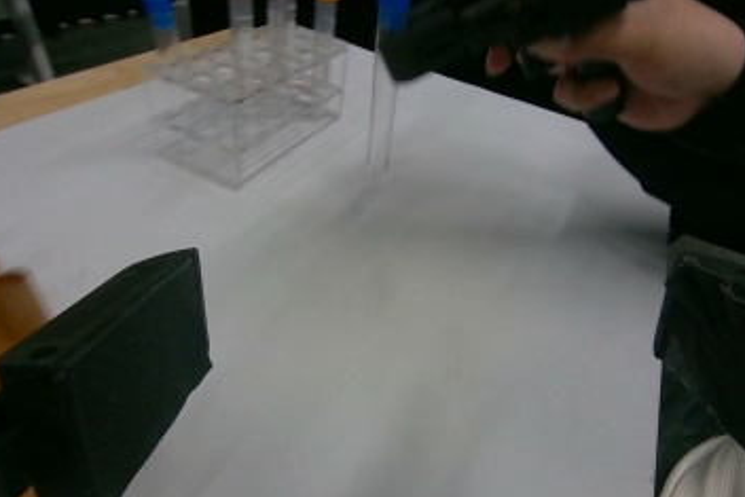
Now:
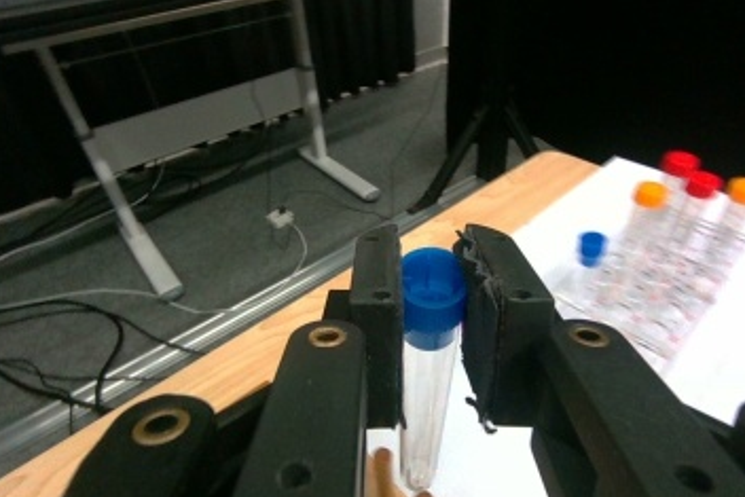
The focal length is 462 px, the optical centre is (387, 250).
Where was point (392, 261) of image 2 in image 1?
on the gripper
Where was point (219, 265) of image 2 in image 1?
out of view
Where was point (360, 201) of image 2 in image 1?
hidden
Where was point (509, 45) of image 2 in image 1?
out of view
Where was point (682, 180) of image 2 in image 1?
out of view
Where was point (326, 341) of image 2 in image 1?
on the gripper
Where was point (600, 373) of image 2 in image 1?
on the gripper
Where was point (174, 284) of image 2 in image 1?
out of view
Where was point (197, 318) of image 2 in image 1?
out of view
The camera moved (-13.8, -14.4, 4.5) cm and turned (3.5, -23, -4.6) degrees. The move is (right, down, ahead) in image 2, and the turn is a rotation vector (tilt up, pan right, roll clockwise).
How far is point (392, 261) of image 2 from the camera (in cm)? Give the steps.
Same point in image 1: it moves with the camera, so can't triangulate
Estimated depth ~ 8.8 cm
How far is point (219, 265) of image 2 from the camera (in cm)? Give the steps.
Same point in image 1: out of view, so can't triangulate
Estimated depth ~ 144.3 cm
